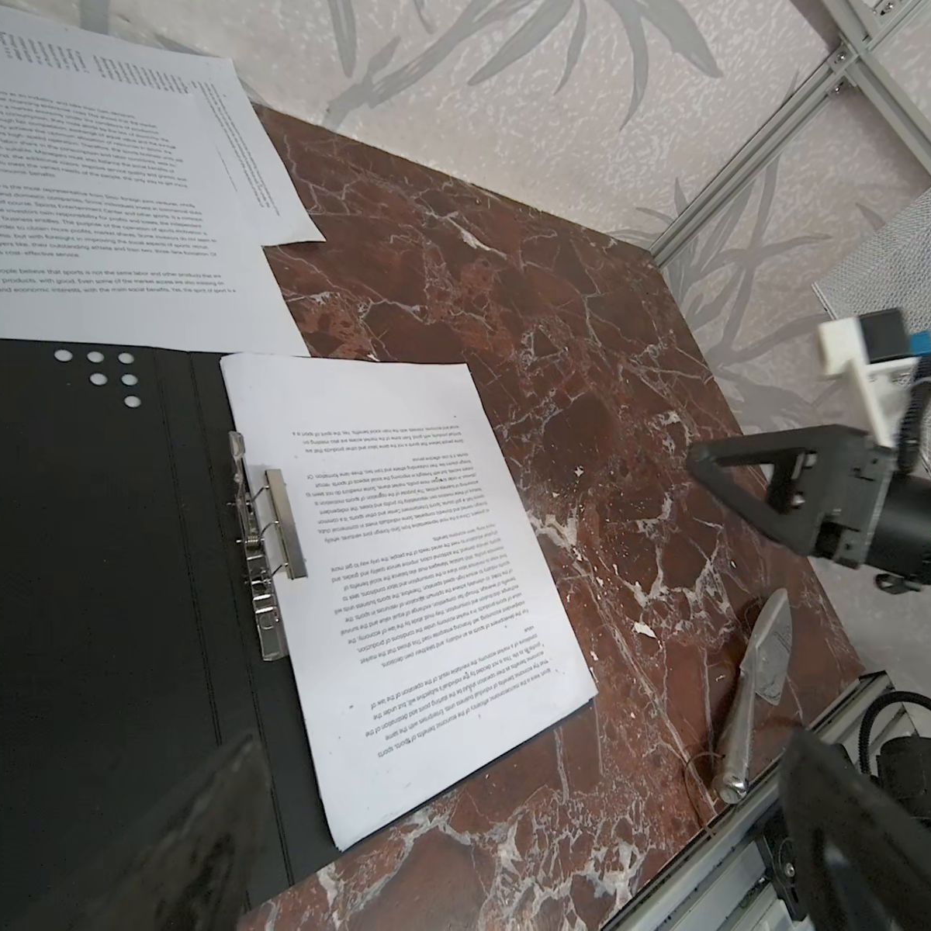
Query: After a 5.8 cm push forward along its pointing axis, is the end effector still shy of the black folder at x=21, y=648?
Result: yes
Query: Along the tool's pointing axis, how far past the tip is the sheet at x=440, y=664?
Result: Roughly 20.2 cm.
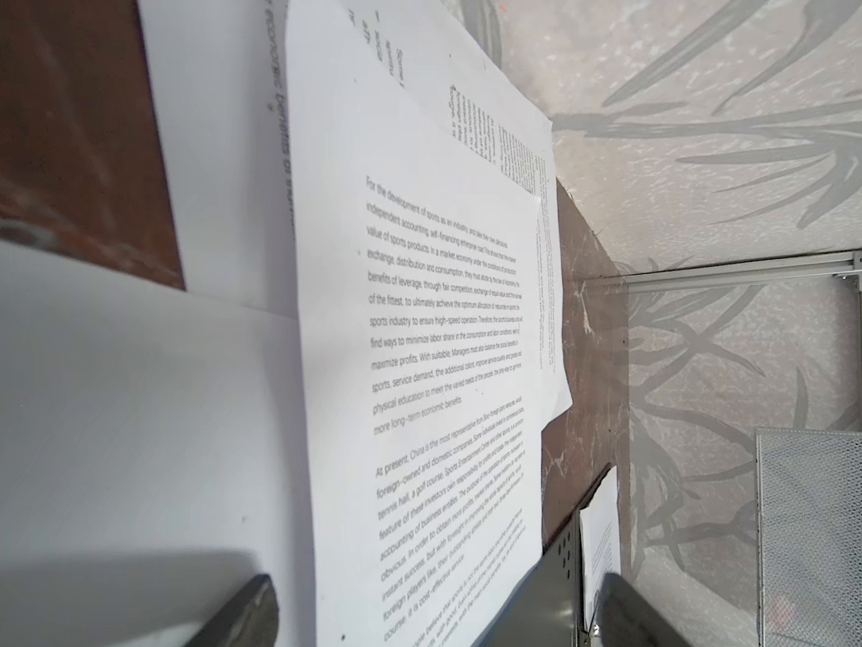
Query: After a 20 cm push forward along its pointing axis, is the end effector still shy of the sheet at x=415, y=262?
Result: no
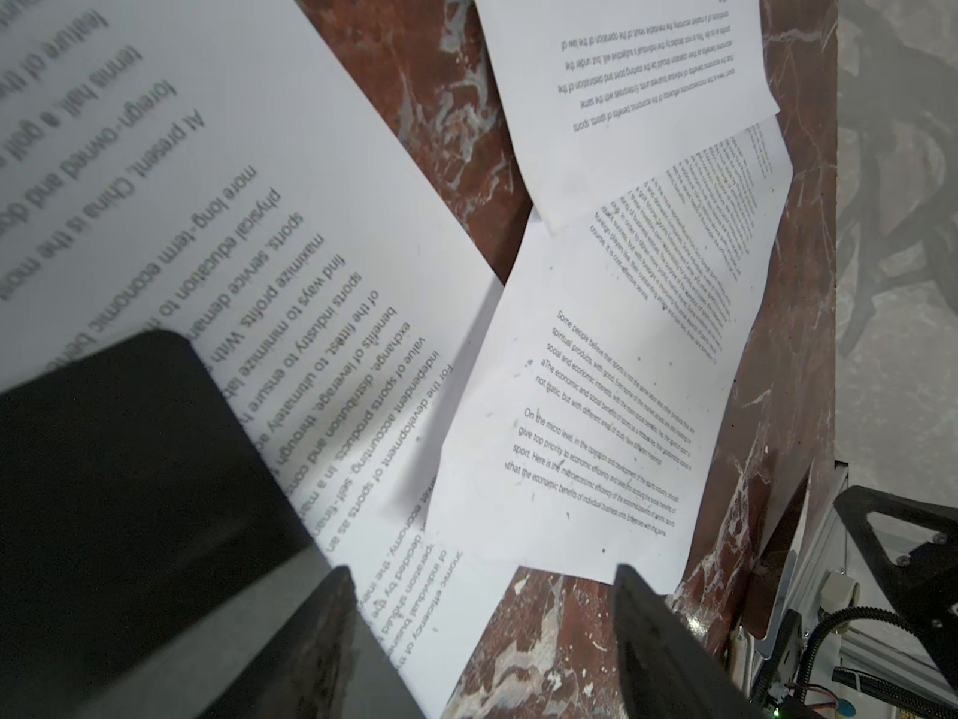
Query: After a 16 cm push forward along its pointing axis, is the end effector still shy of the sheet at x=587, y=423?
Result: no
